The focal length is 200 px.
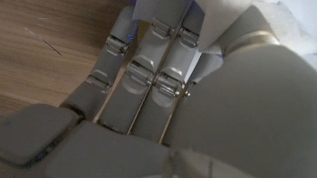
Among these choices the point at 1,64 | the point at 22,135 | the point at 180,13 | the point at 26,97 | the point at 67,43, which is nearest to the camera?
the point at 22,135

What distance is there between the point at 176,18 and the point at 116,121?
5.8 centimetres

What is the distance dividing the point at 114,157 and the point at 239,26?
0.225 feet

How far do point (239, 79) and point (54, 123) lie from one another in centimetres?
6.3

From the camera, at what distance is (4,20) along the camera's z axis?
0.503 ft

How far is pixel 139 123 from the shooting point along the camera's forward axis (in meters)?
0.098

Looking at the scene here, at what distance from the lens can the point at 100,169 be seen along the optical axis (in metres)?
0.060

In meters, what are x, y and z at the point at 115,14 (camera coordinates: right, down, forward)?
(-0.028, -0.044, 0.129)

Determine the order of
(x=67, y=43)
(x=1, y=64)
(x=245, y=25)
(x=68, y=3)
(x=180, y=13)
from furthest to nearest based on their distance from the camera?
(x=1, y=64), (x=67, y=43), (x=68, y=3), (x=180, y=13), (x=245, y=25)

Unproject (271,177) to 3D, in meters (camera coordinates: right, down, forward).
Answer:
(0.025, 0.019, 0.046)

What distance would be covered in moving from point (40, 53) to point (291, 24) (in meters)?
0.181

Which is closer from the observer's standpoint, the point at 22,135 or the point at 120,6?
the point at 22,135

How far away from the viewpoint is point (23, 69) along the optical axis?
186mm

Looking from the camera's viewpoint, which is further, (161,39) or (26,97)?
(26,97)

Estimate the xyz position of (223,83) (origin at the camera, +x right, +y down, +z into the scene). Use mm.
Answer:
(20, -2, 64)

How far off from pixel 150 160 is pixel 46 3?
4.93 inches

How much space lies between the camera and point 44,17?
14.3 cm

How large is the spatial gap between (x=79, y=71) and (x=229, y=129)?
0.148 meters

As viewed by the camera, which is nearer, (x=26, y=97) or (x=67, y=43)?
(x=67, y=43)

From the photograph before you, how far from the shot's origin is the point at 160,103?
3.97 inches

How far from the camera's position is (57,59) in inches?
6.62

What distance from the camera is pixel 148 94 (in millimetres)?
102

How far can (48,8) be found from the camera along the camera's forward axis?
0.450 feet
